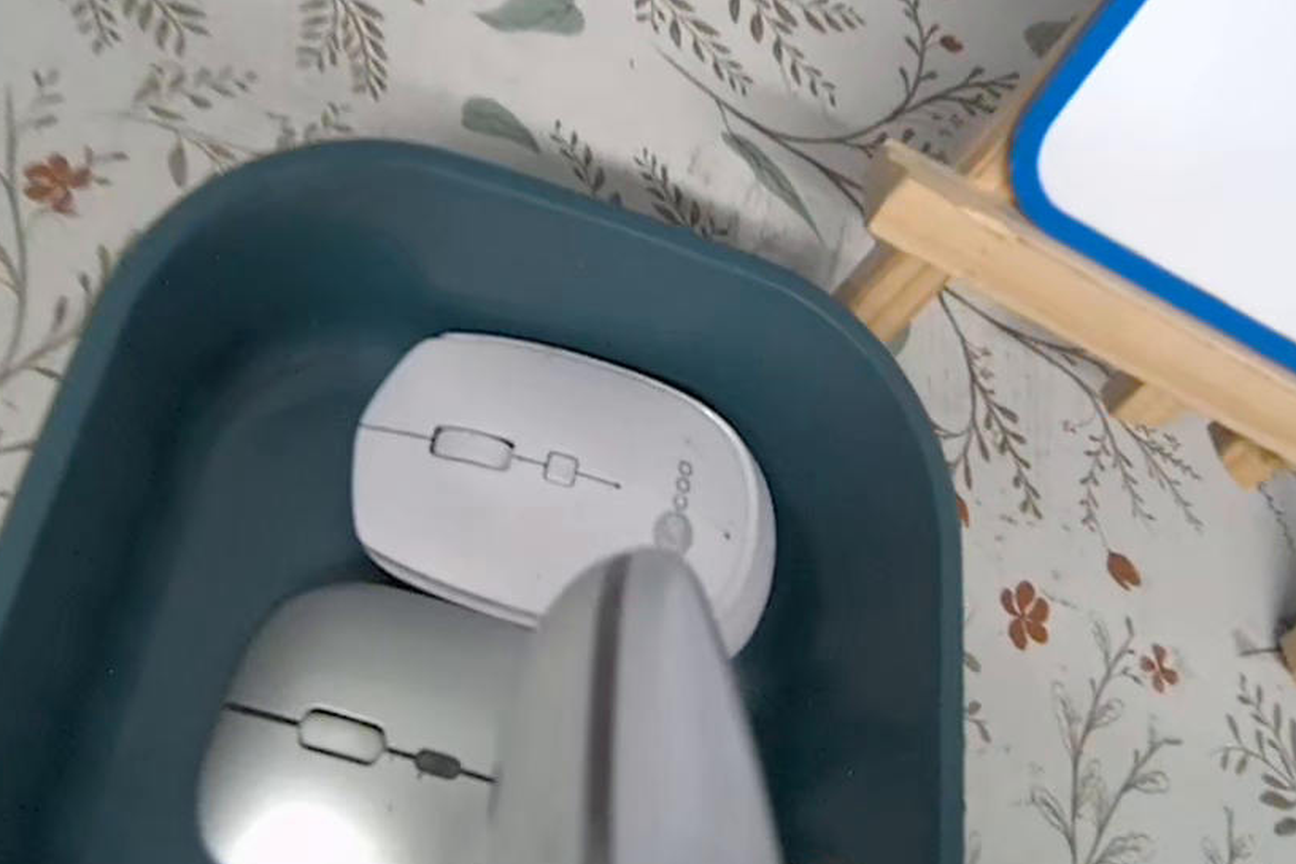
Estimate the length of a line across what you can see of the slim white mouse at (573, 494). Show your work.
Physical size ≈ 9.0 cm
Edges: (354, 440), (773, 544)
Size in the image = sqrt((773 - 354)^2 + (544 - 440)^2) = 432 px
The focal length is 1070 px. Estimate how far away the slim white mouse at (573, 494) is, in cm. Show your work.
Distance from the camera = focal length * physical size / size in the image = 1070 * 9.0 / 432 = 22.3 cm
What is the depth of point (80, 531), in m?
0.172
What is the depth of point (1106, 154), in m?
0.207
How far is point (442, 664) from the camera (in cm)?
20.5
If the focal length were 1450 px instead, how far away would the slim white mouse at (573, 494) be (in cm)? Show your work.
Distance from the camera = focal length * physical size / size in the image = 1450 * 9.0 / 432 = 30.2 cm
